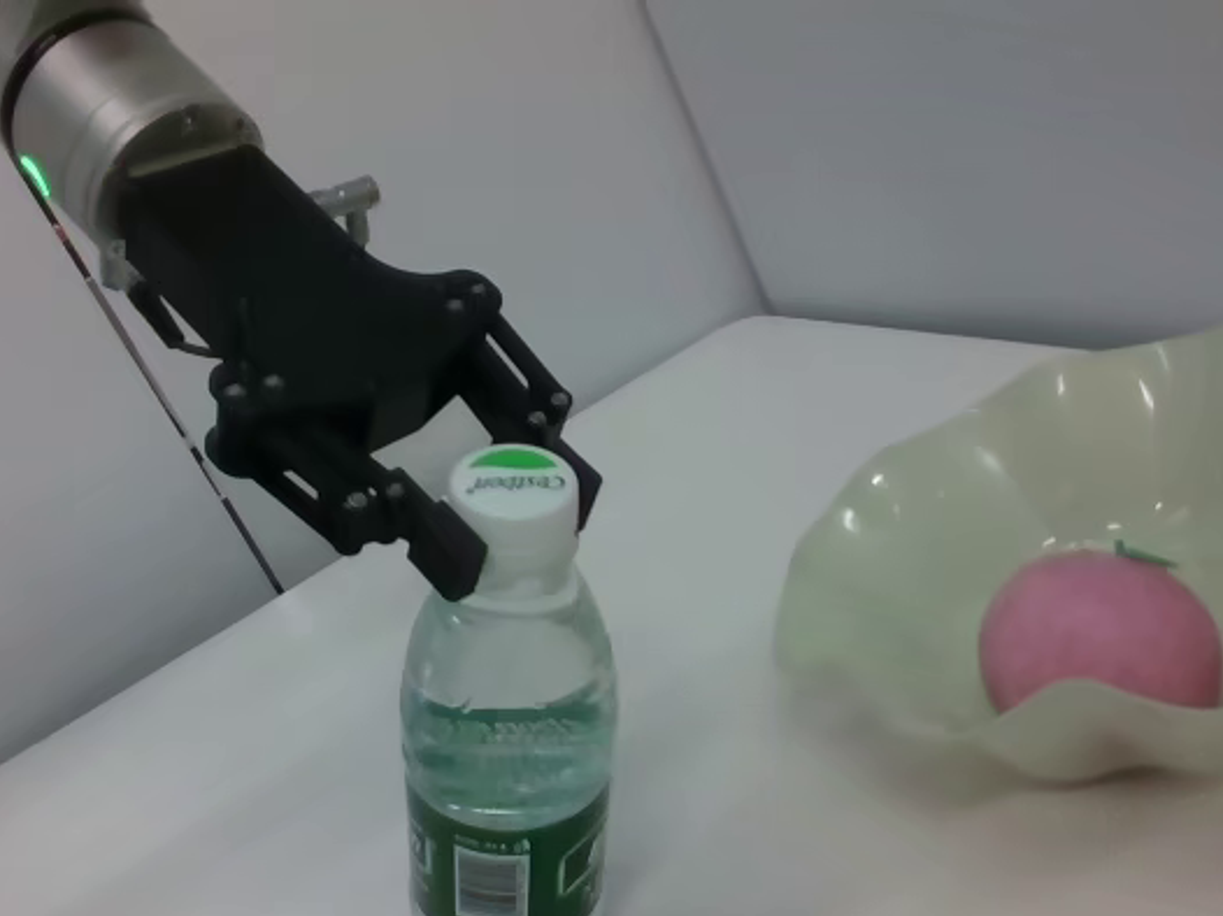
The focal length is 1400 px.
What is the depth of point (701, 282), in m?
0.919
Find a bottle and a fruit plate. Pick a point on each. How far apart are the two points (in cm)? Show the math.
Bottle: pixel (510, 680), depth ~ 37.5 cm
Fruit plate: pixel (1105, 447), depth ~ 50.2 cm
Offset in the image plane ~ 22.2 cm
Depth offset = 50.2 - 37.5 = 12.7 cm
Straight-line distance = sqrt(offset in the image plane**2 + depth offset**2) = sqrt(22.2**2 + 12.7**2) = 25.6 cm
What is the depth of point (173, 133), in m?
0.376
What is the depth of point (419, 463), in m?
0.903
